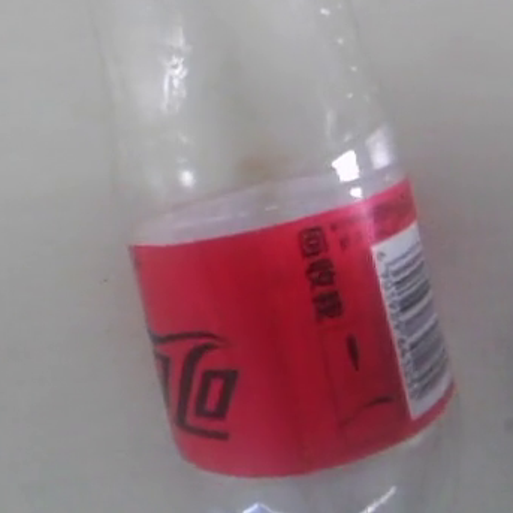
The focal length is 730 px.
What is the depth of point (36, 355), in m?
0.205
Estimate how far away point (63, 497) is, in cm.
20.6
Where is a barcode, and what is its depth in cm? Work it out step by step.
Position in the image: (398, 256)
Endpoints: (394, 237), (434, 406)
Apparent size = √((434 - 394)² + (406 - 237)²) = 174 px
True size ≈ 3.1 cm
Distance from the camera = focal length · true size / apparent size = 730 · 3.1 / 174 = 13.0 cm
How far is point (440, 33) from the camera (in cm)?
19.6
